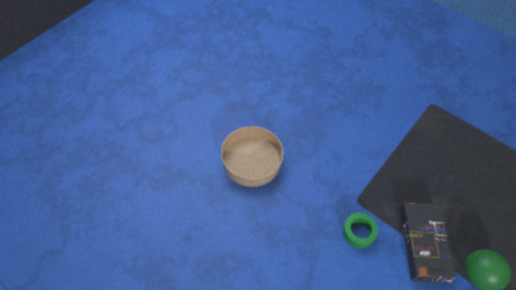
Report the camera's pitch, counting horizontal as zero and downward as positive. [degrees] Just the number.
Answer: 58
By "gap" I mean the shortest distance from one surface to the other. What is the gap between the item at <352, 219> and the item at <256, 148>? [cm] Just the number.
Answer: 13.1
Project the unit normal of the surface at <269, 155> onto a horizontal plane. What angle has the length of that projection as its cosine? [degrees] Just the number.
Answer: 90
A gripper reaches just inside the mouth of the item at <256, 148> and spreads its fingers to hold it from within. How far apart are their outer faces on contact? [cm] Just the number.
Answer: 9.9
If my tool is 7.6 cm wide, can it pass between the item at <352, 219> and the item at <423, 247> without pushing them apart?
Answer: no
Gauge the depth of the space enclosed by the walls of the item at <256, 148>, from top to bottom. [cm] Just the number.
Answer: 2.9
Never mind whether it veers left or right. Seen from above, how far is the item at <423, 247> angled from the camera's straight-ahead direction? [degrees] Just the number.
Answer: 1
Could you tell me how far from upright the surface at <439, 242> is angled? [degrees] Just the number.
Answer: 90
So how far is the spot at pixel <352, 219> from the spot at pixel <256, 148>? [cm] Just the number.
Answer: 19.7
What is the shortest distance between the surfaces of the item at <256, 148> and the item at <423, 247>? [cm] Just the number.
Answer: 19.8
